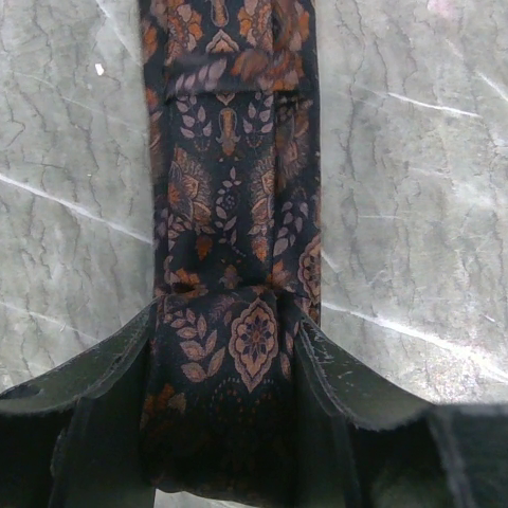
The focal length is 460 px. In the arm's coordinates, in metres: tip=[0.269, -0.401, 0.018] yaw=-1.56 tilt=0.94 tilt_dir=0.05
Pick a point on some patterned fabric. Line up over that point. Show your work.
Patterned fabric: at (229, 48)
Going straight down, the gripper lands at: (229, 310)
Gap right in the image: about 0.000 m
Gap up in the image: about 0.084 m
Image right, in the arm's axes = (cos(yaw), sin(yaw)) = (cos(-1.56), sin(-1.56)) = (0.011, -1.000)
Image up, in the arm's axes = (-sin(yaw), cos(yaw)) = (1.000, 0.011)
Move = gap right * image right + gap up * image up = 0.000 * (0.011, -1.000) + 0.084 * (1.000, 0.011) = (0.084, 0.001) m
Target = tip + move = (0.269, -0.401) + (0.084, 0.001) = (0.353, -0.400) m
Distance to move = sqrt(0.084^2 + 0.001^2) = 0.084 m
Lined up to begin with (within 0.02 m)? 0.084 >= 0.02, so no
